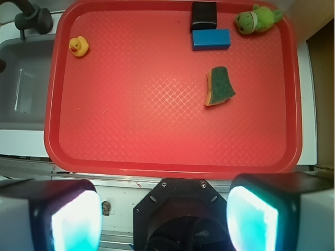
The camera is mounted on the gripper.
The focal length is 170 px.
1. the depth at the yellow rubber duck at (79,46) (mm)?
I'd estimate 285 mm.
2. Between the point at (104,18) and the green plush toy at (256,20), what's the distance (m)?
It's about 0.260 m.
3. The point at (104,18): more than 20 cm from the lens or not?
Yes.
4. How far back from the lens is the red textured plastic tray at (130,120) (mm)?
Roughly 287 mm.
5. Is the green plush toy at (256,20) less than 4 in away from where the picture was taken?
No.
